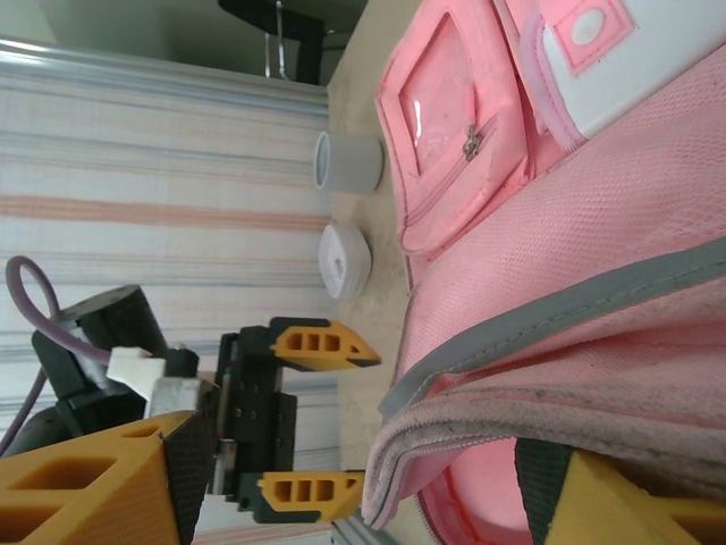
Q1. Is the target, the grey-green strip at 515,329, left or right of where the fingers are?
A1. right

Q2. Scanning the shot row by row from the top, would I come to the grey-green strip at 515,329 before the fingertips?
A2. yes

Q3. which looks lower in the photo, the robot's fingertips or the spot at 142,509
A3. the spot at 142,509

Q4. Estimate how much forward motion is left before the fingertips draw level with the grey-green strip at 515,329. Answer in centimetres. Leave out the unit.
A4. 1.9

